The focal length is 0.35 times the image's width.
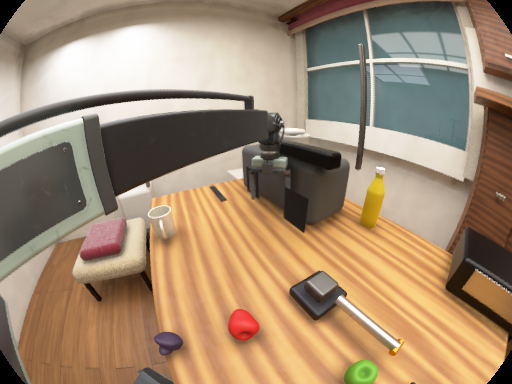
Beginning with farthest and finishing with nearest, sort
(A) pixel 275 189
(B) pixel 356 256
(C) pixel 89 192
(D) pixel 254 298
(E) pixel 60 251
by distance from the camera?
(E) pixel 60 251
(A) pixel 275 189
(B) pixel 356 256
(D) pixel 254 298
(C) pixel 89 192

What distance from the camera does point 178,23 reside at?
1260mm

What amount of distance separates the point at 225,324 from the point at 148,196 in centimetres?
152.1

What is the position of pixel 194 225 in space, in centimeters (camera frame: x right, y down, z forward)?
(-22.5, 12.2, 62.9)

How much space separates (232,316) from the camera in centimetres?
27.2

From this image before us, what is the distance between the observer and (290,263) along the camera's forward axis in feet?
1.490

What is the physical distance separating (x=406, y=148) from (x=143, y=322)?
8.096 ft

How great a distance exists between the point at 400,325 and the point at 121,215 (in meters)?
2.446

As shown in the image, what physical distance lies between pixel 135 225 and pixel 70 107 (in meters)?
1.426

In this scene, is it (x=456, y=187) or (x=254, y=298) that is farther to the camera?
(x=456, y=187)

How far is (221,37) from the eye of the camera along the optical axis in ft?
5.121

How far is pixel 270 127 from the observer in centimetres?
46.4

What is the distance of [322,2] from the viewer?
1.145 meters

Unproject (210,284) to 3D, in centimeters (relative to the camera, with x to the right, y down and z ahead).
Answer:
(-11.1, 22.5, 39.2)

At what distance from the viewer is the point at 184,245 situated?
525mm

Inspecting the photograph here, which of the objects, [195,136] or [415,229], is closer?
[195,136]

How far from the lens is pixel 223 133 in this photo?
0.288 m

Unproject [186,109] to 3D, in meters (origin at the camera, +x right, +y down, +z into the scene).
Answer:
(-0.760, -0.902, 1.741)

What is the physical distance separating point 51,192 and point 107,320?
1.402m

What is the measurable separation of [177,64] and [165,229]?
185.9 cm

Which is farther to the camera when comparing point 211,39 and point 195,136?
point 211,39

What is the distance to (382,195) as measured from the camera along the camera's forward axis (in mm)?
506

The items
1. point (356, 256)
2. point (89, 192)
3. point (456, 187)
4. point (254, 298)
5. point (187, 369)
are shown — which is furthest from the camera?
point (456, 187)
